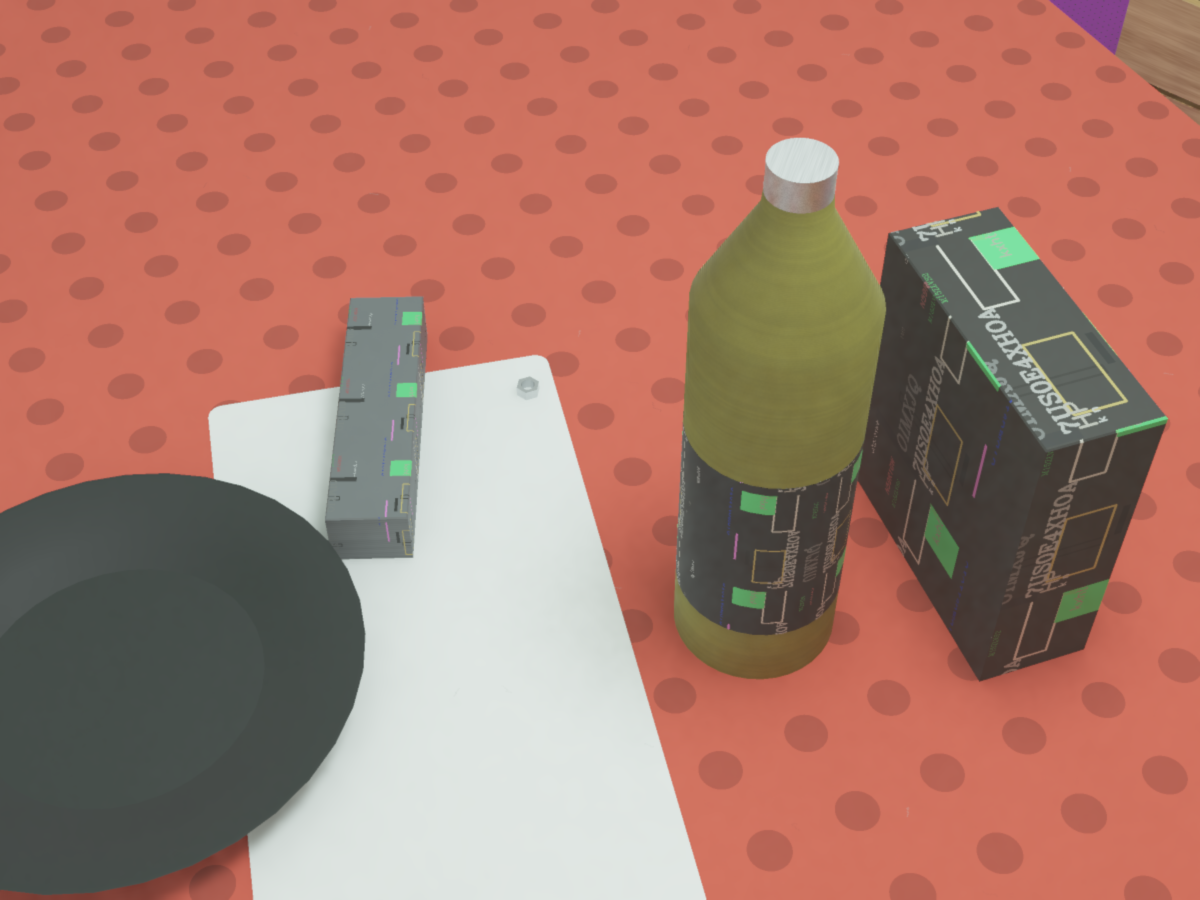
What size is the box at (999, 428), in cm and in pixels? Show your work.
Real size ~ 21.5 cm
Edge pixels: (887, 242), (1102, 598)
Size in pixels = sqrt((1102 - 887)**2 + (598 - 242)**2) = 416 px
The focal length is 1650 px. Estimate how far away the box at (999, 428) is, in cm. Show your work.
Depth = focal length * real size / size in pixels = 1650 * 21.5 / 416 = 85.3 cm
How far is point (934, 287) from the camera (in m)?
0.818
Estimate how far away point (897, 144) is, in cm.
119.3
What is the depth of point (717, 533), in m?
0.804
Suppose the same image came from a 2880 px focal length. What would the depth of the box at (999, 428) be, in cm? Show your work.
Depth = focal length * real size / size in pixels = 2880 * 21.5 / 416 = 148.8 cm
